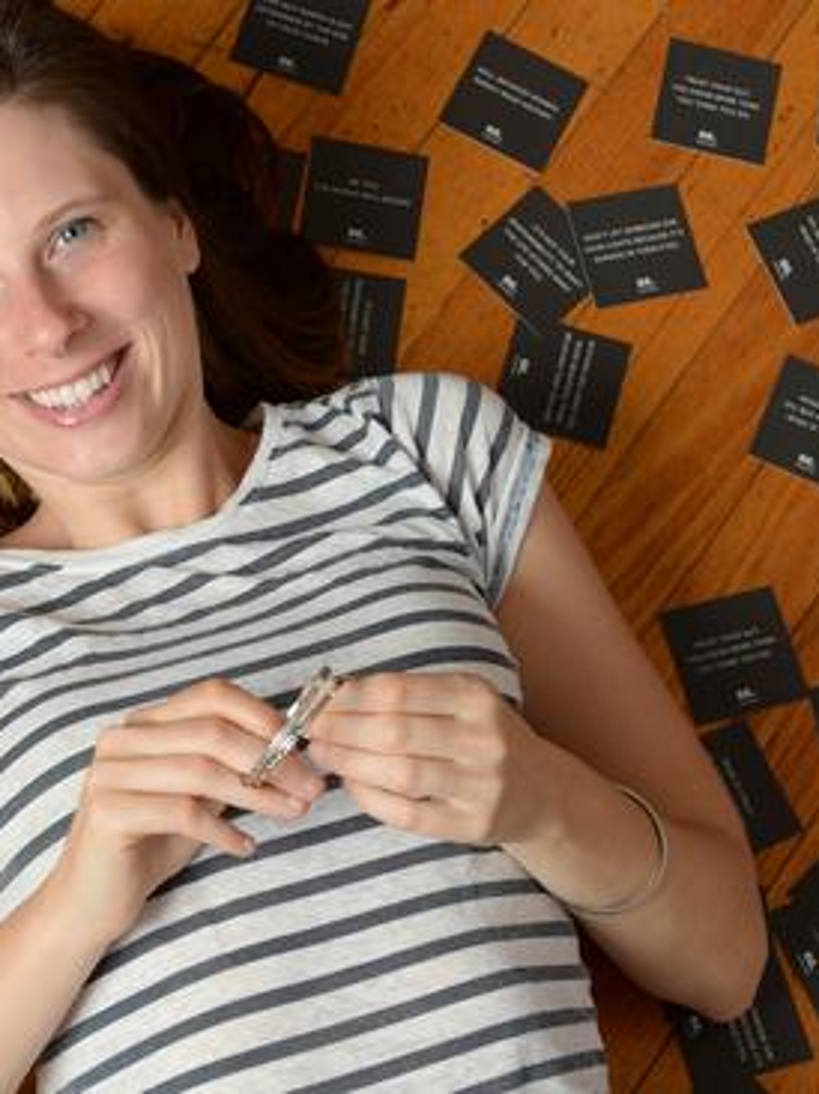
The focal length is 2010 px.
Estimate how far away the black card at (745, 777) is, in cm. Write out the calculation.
Edge pixels: (724, 724), (781, 843)
Real size ≈ 13.2 cm
Apparent size = √((781 − 724)² + (843 − 724)²) = 132 px
Depth = focal length × real size ÷ apparent size = 2010 × 13.2 ÷ 132 = 201.0 cm
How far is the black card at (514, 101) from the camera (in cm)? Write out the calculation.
Edge pixels: (462, 72), (566, 129)
Real size ≈ 12.7 cm
Apparent size = √((566 − 462)² + (129 − 72)²) = 119 px
Depth = focal length × real size ÷ apparent size = 2010 × 12.7 ÷ 119 = 214.5 cm
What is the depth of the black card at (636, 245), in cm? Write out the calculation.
Edge pixels: (581, 259), (692, 232)
Real size ≈ 12.1 cm
Apparent size = √((692 − 581)² + (259 − 232)²) = 114 px
Depth = focal length × real size ÷ apparent size = 2010 × 12.1 ÷ 114 = 213.3 cm
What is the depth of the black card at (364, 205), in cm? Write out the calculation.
Edge pixels: (304, 190), (422, 210)
Real size ≈ 12.6 cm
Apparent size = √((422 − 304)² + (210 − 190)²) = 120 px
Depth = focal length × real size ÷ apparent size = 2010 × 12.6 ÷ 120 = 211.1 cm
